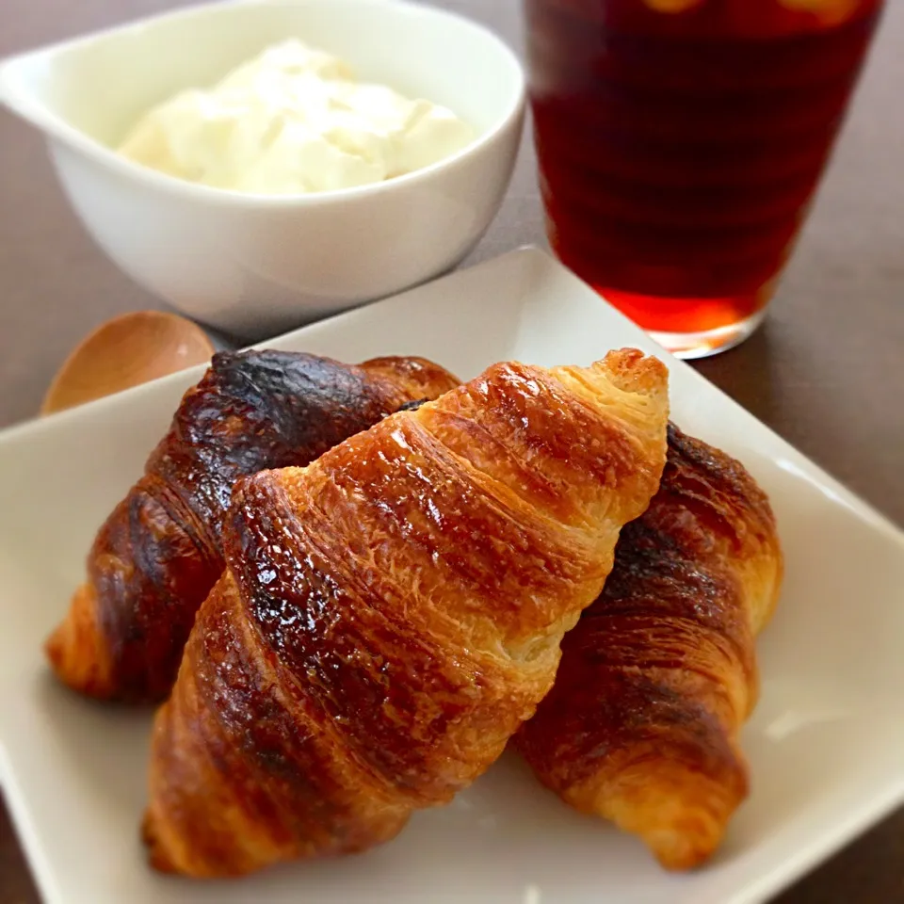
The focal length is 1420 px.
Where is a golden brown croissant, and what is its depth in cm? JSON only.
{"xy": [396, 613], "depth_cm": 21.4}
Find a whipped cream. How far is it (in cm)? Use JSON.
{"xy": [293, 129], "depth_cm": 30.5}
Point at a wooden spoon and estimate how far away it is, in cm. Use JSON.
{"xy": [127, 356], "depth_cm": 31.6}
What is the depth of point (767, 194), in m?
0.28
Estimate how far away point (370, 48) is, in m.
0.36
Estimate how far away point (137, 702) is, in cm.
24.5
